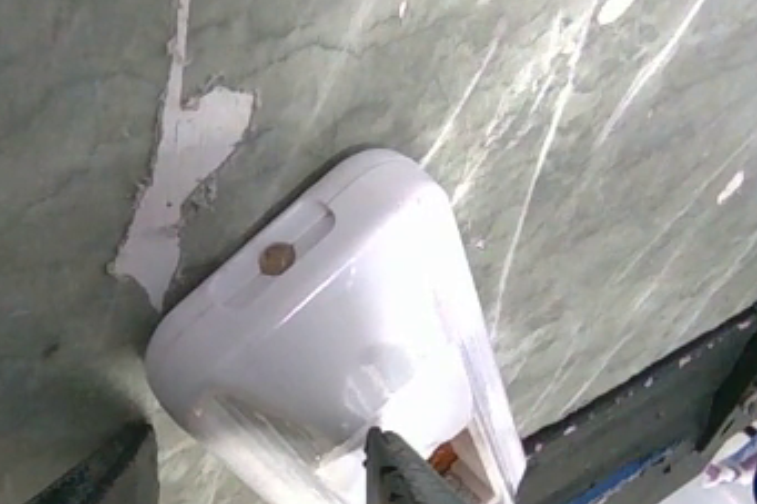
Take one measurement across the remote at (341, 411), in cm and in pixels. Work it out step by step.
Physical span ≈ 4.6 cm
Endpoints: (254, 492), (473, 291)
Apparent span = √((473 − 254)² + (492 − 291)²) = 297 px
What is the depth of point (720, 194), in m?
0.242
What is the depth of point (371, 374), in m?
0.139
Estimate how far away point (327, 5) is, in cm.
11.6
